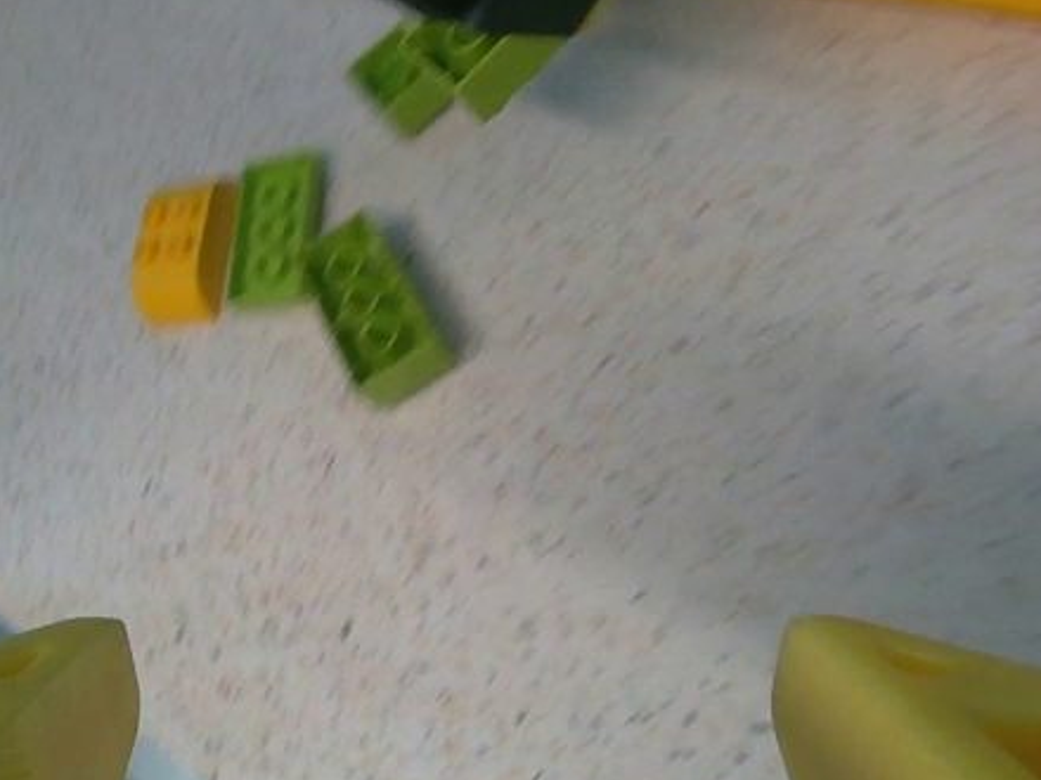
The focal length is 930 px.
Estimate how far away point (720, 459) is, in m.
0.270
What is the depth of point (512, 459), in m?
0.294
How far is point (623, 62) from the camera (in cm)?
34.0
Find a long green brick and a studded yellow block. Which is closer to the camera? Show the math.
Long green brick: pixel (391, 346), depth ≈ 30.3 cm
Studded yellow block: pixel (180, 263), depth ≈ 35.4 cm
Comparison: 30.3 < 35.4
Closer to the camera: long green brick
